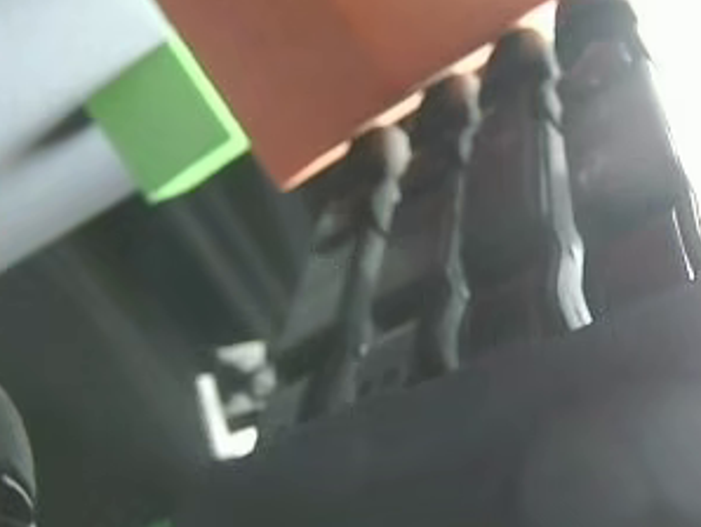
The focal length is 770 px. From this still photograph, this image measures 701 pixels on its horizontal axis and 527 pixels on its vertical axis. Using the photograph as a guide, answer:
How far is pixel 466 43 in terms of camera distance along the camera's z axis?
0.549ft

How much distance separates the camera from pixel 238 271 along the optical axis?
3.269ft

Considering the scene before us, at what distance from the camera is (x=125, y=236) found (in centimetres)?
95.5

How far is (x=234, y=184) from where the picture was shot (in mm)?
993

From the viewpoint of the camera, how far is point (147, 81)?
425 millimetres

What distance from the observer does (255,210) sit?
3.284 feet
